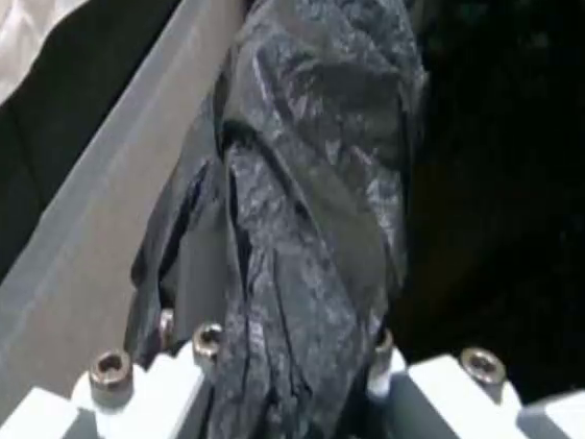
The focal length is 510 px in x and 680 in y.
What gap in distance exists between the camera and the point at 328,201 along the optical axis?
10.2cm

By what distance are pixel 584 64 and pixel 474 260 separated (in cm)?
6.2

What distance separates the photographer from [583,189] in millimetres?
199

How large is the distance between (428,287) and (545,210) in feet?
0.151

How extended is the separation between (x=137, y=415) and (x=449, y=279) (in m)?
0.155

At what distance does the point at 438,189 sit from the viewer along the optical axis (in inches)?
7.49

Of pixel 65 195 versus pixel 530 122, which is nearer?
pixel 530 122

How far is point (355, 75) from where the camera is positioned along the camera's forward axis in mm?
113

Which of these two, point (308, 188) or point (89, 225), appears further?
point (89, 225)

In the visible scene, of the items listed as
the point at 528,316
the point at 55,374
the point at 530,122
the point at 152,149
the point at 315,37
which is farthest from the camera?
the point at 152,149

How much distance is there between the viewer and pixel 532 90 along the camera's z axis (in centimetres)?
17.9

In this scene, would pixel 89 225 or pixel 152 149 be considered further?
pixel 152 149

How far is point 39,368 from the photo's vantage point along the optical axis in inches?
17.53

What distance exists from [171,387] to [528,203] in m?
0.158

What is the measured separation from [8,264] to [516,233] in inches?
16.83

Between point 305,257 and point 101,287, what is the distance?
50.7 centimetres

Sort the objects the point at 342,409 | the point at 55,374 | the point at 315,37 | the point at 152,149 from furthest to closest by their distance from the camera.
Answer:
the point at 152,149
the point at 55,374
the point at 315,37
the point at 342,409

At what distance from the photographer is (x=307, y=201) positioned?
0.101 meters

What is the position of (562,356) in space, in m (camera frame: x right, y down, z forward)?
(0.106, 0.041, 0.222)

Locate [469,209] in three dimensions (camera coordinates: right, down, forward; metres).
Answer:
(0.063, -0.003, 0.197)

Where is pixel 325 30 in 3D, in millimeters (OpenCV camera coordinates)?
(7, -32, 116)

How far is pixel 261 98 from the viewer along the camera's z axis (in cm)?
10.9

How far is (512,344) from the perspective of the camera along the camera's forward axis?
0.736 feet
